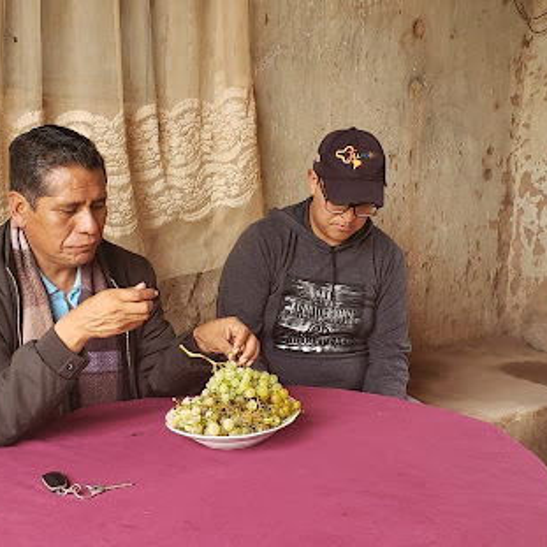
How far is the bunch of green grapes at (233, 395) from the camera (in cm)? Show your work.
Endpoints: (170, 409), (301, 409)
Real size ~ 27.0 cm
Apparent size = 301 - 170 = 131 px
Focal length ~ 830 px
Depth = focal length * real size / apparent size = 830 * 27.0 / 131 = 171.1 cm
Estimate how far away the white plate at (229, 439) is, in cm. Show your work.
Endpoints: (165, 426), (296, 420)
Real size ~ 26.6 cm
Apparent size = sqrt((296 - 165)**2 + (426 - 420)**2) = 131 px
Depth = focal length * real size / apparent size = 830 * 26.6 / 131 = 168.5 cm
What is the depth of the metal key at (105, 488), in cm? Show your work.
Endpoints: (75, 486), (134, 483)
Real size ~ 10.8 cm
Apparent size = sqrt((134 - 75)**2 + (486 - 483)**2) = 59 px
Depth = focal length * real size / apparent size = 830 * 10.8 / 59 = 151.9 cm
